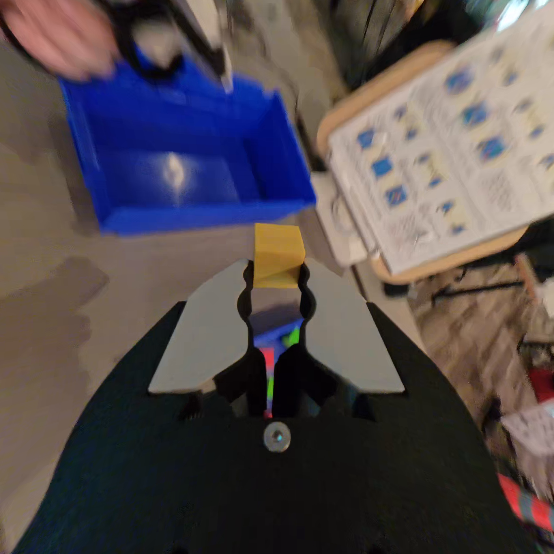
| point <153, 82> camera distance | 174 mm |
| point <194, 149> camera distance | 393 mm |
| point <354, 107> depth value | 407 mm |
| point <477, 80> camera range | 351 mm |
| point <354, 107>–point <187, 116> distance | 285 mm |
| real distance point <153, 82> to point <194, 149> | 236 mm |
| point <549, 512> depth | 1217 mm |
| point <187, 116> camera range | 378 mm |
